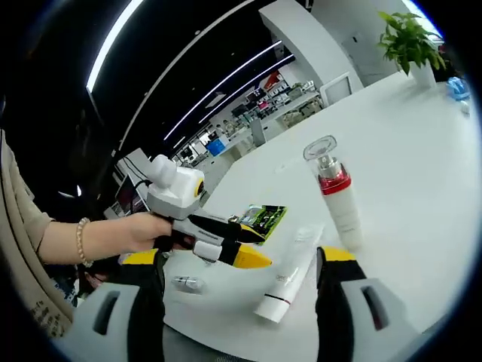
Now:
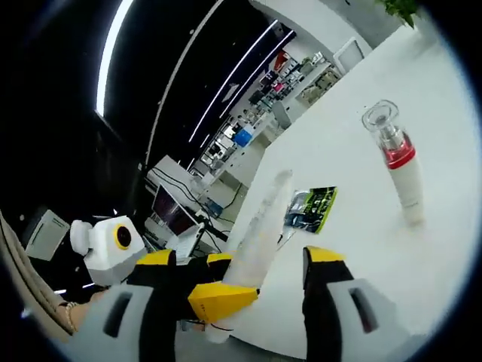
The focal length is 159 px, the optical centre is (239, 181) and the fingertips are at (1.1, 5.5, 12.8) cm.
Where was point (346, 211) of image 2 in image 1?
[290, 229]
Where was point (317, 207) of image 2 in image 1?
[265, 222]
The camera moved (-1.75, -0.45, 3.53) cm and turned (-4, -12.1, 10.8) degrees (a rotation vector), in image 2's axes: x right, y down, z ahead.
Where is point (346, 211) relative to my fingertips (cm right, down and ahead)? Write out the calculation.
In image 1: (290, 229)
Lens distortion: too large to triangulate
Depth by eye ≈ 24.5 cm
Right of the camera ≈ 20.3 cm
Down from the camera ≈ 5.8 cm
Offset = (right, down, depth) − fingertips = (20.3, 5.8, 24.5) − (1.1, 5.5, 12.8) = (19.2, 0.3, 11.7) cm
Is that point where the fingertips would close? no
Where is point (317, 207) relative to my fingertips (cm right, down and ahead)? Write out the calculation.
In image 1: (265, 222)
Lens distortion: too large to triangulate
Depth by eye ≈ 32.7 cm
Right of the camera ≈ 17.9 cm
Down from the camera ≈ 5.9 cm
Offset = (right, down, depth) − fingertips = (17.9, 5.9, 32.7) − (1.1, 5.5, 12.8) = (16.8, 0.4, 19.9) cm
Is that point where the fingertips would close? no
